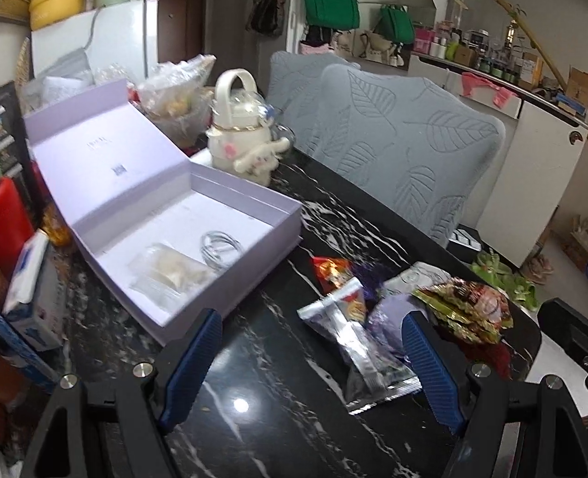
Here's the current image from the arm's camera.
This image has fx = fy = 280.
[request] What's the range from the camera to the green-red foil packet located at [467, 307]? A rough figure will do.
[reply] 21 centimetres
[request] How much more distant than the purple pouch located at [391, 316] is the cream character bottle located at [242, 132]? A rough figure will do.
[reply] 13 centimetres
[request] Given the red packet located at [331, 268] and point [484, 63], return the one farther from the camera.
[reply] Point [484, 63]
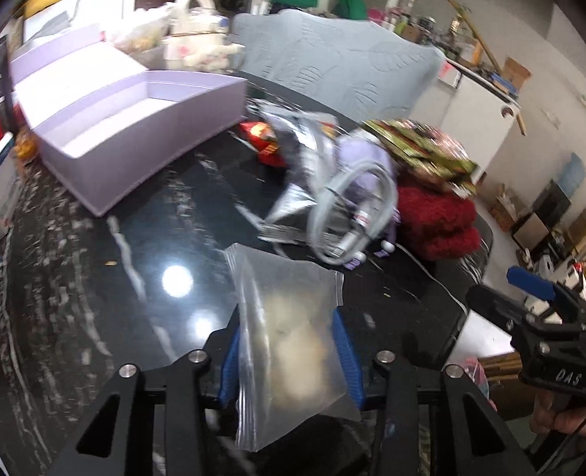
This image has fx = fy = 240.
[request] What's the range from the camera to the burger-shaped soft toy located at [419, 148]? A rough figure will do.
[reply] 16 centimetres
[request] Given point [470, 202] and the black marble table located at [114, 280], return the one farther from the camera.
[reply] Point [470, 202]
